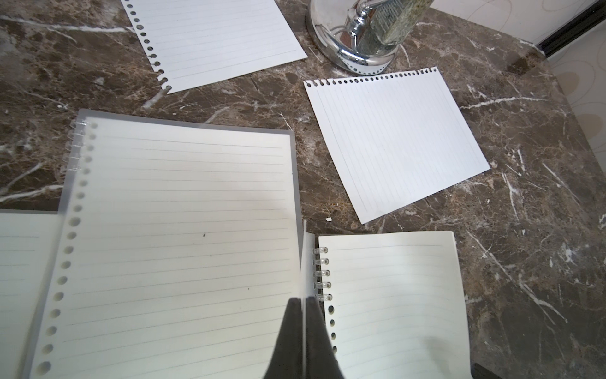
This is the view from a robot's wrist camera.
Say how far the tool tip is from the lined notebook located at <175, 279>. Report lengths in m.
~0.123 metres
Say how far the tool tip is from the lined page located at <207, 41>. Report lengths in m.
~0.280 metres
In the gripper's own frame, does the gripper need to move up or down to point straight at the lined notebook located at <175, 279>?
down
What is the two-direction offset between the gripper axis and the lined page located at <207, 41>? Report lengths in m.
left: 0.108 metres, up: 0.119 metres
